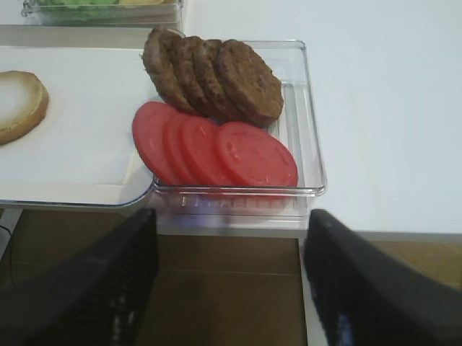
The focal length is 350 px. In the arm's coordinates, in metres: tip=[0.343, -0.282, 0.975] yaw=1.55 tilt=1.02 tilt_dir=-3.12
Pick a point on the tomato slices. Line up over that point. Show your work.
Tomato slices: at (220, 151)
Spot straight below the gripper: (242, 333)
Error right in the image ≈ -0.016 m
Error up in the image ≈ 0.127 m
Image right, in the arm's axes = (cos(yaw), sin(yaw)) = (cos(1.55), sin(1.55)) = (0.021, 1.000)
Image up, in the arm's axes = (-sin(yaw), cos(yaw)) = (-1.000, 0.021)
Move = error right × image right + error up × image up = -0.016 × (0.021, 1.000) + 0.127 × (-1.000, 0.021) = (-0.127, -0.013) m
Target = tip + move = (0.343, -0.282) + (-0.127, -0.013) = (0.216, -0.295) m
Distance to move = √((-0.127)² + (-0.013)²) = 0.128 m
Already lined up (within 0.02 m)? 0.128 ≥ 0.02, so no
